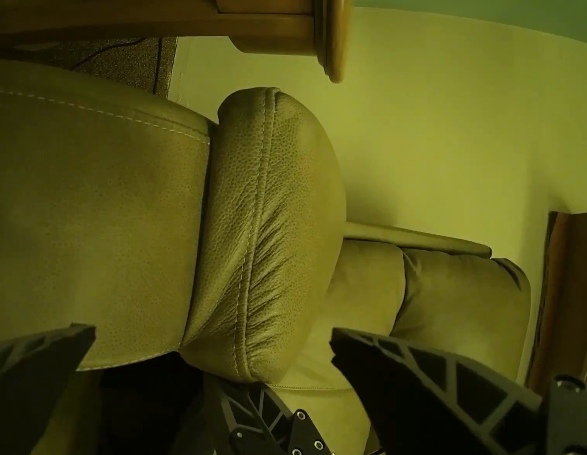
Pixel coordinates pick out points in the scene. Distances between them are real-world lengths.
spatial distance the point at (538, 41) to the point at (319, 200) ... 140 cm
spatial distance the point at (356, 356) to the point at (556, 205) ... 136 cm
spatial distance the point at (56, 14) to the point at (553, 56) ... 144 cm
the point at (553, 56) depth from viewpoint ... 121 cm
